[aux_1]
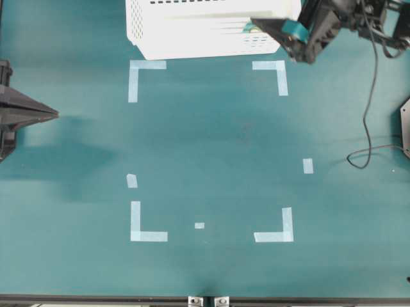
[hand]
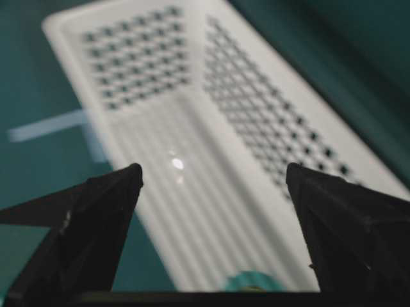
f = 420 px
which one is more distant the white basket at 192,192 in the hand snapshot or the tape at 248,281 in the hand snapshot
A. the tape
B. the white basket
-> B. the white basket
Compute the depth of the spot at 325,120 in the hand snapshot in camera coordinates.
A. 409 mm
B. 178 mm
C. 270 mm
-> C. 270 mm
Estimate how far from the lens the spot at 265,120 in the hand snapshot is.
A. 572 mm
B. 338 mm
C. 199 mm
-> B. 338 mm
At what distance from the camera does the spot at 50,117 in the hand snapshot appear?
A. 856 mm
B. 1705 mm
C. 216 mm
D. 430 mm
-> D. 430 mm
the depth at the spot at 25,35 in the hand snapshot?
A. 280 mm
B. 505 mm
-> B. 505 mm
